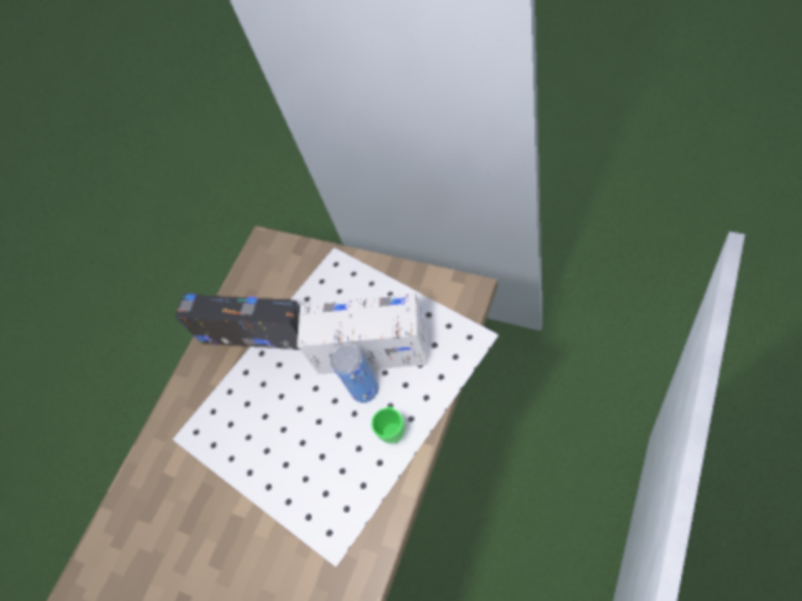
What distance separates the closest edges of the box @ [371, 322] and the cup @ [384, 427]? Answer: ~3.8 in
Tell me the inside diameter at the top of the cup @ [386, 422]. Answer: ~1.8 in
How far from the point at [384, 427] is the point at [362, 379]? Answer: ~3.9 in
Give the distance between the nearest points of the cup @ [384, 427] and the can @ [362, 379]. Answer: ~1.8 in
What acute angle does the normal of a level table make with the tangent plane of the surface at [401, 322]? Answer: ~90°
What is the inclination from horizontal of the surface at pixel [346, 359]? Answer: ~1°
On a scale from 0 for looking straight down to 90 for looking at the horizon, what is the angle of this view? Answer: ~32°
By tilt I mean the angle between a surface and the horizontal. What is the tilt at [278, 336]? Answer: ~90°
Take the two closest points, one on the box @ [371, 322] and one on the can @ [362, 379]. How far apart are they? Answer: ~0.4 in
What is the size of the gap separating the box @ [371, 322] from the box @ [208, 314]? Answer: ~0.6 in
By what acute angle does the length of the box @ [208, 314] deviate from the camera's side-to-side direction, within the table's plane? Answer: ~9°
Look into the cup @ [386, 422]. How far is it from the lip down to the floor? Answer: ~2.0 in
